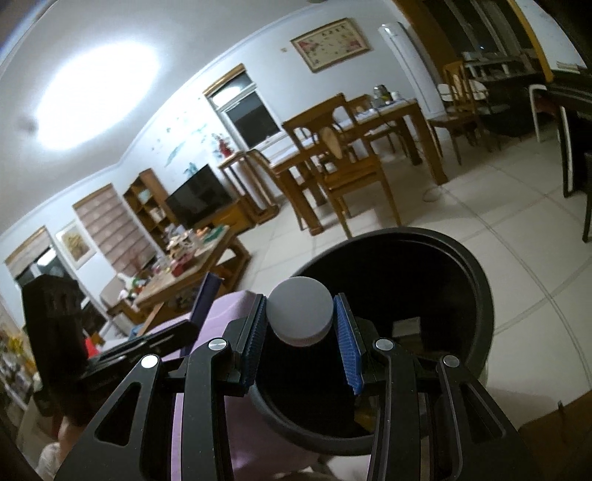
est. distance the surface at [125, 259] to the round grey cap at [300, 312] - 4.52m.
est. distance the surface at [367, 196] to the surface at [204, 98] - 3.10m.
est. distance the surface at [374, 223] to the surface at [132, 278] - 3.68m.
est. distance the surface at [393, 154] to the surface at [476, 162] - 1.47m.
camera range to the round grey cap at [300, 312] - 0.11m.
